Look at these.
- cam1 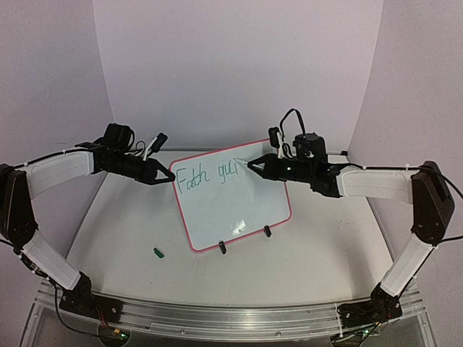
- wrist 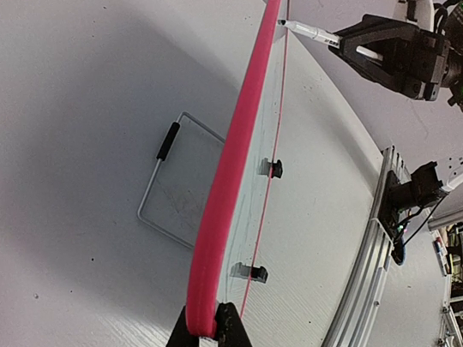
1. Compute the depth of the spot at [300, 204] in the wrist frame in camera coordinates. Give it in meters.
0.46 m or so.
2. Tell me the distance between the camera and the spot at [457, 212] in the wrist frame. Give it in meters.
It's roughly 0.75 m from the lens.
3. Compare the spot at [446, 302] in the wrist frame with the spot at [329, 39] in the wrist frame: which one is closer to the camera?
That would be the spot at [329, 39] in the wrist frame.
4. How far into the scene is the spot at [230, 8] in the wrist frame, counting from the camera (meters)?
Estimated at 0.57 m.
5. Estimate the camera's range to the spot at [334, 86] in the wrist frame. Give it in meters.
I'd estimate 0.72 m.
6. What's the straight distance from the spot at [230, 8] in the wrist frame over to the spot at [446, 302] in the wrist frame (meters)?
It's about 1.11 m.
